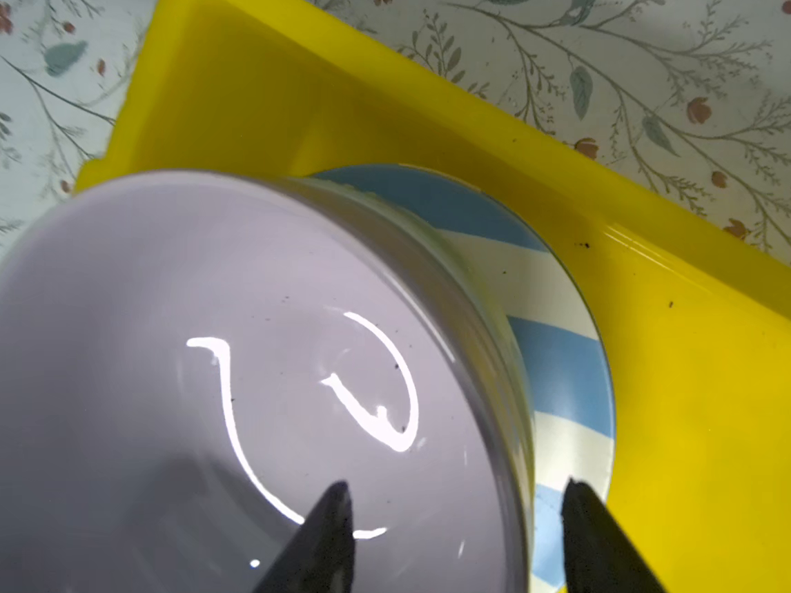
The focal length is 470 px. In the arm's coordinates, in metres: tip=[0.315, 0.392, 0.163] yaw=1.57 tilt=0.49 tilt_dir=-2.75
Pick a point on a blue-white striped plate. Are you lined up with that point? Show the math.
Blue-white striped plate: at (562, 371)
Where the gripper would land: (513, 344)
Gap right in the picture: about 0.024 m
Gap up in the picture: about 0.000 m
Picture right, in the arm's axes = (cos(yaw), sin(yaw)) = (cos(1.57), sin(1.57)) = (0.001, 1.000)
Picture up, in the arm's axes = (-sin(yaw), cos(yaw)) = (-1.000, 0.001)
Move = gap right * picture right + gap up * picture up = 0.024 * (0.001, 1.000) + 0.000 * (-1.000, 0.001) = (0.000, 0.024) m
Goal = tip + move = (0.315, 0.392) + (0.000, 0.024) = (0.315, 0.416) m
Length of the move = sqrt(0.000^2 + 0.024^2) = 0.024 m
Lined up (within 0.02 m)? 0.024 >= 0.02, so no
